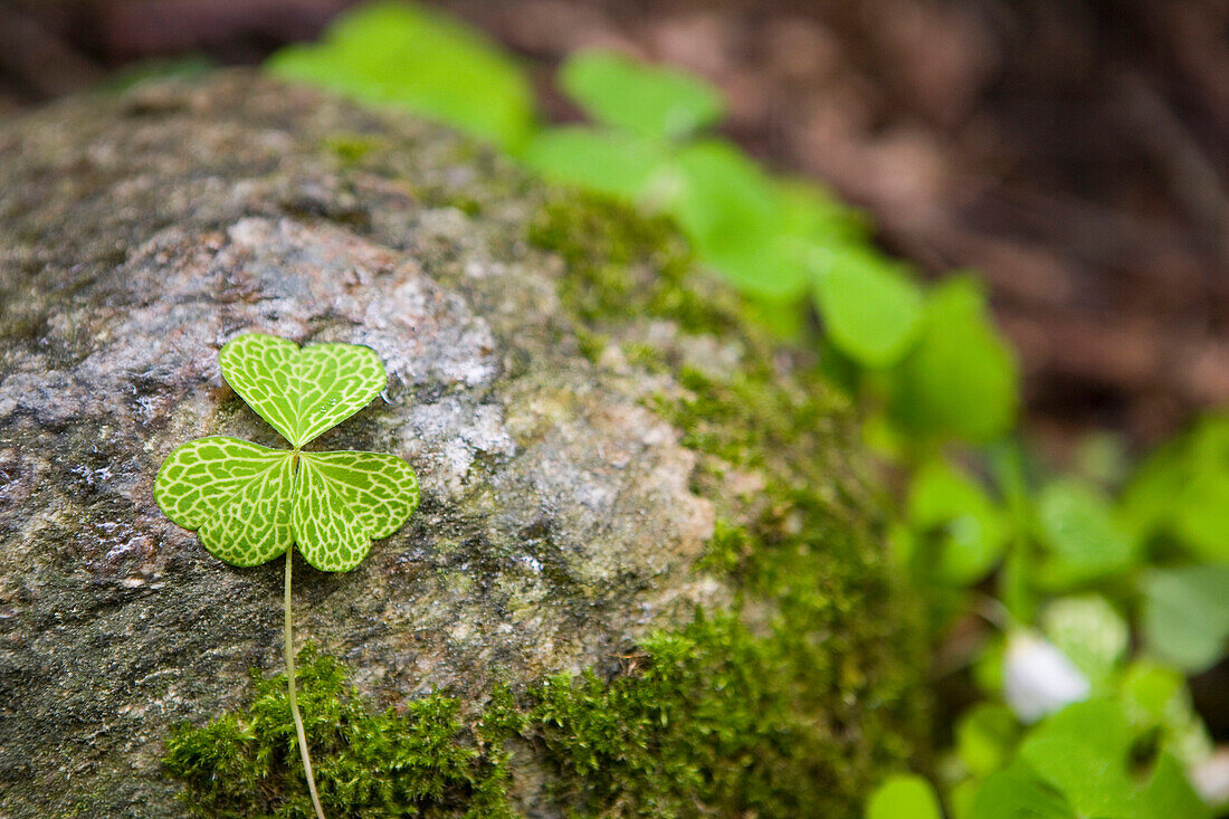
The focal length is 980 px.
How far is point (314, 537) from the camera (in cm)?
12.7
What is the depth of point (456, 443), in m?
0.139
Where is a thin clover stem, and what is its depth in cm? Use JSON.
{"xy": [295, 698], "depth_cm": 12.4}
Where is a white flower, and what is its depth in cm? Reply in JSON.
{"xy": [1039, 677], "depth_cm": 18.2}
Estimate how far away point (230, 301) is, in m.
0.144
